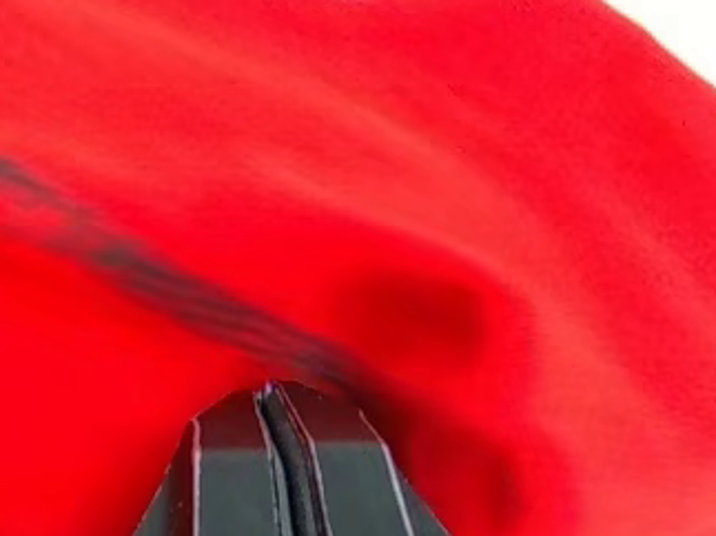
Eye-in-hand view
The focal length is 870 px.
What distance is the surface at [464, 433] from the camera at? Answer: About 9.1cm.
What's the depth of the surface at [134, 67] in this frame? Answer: About 10.6cm.
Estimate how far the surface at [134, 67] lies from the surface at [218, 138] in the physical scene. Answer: About 1.5cm.
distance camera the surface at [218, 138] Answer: About 10.2cm.
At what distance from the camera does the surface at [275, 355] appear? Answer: About 9.3cm.
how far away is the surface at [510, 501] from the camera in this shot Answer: About 9.1cm.
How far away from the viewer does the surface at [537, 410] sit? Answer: About 9.3cm.
